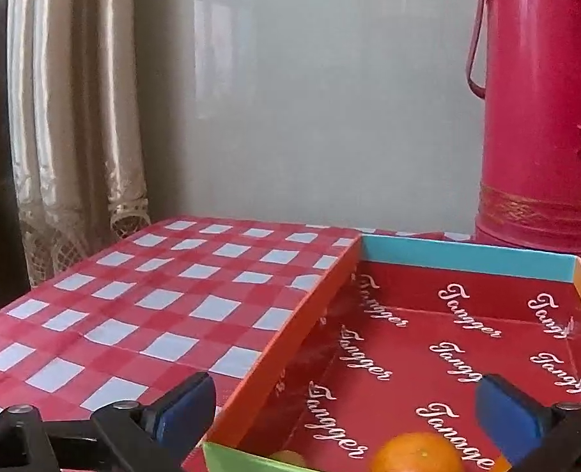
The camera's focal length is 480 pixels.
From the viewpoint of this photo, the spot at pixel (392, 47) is 21 inches away.
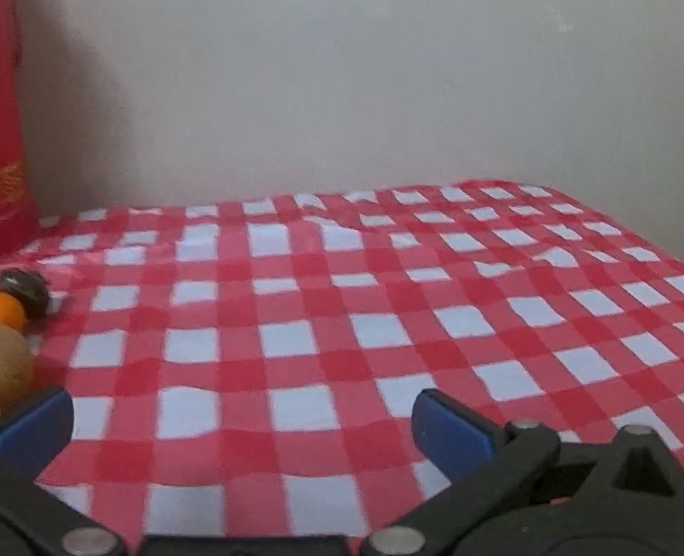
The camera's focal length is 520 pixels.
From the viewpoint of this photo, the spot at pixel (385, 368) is 11 inches away.
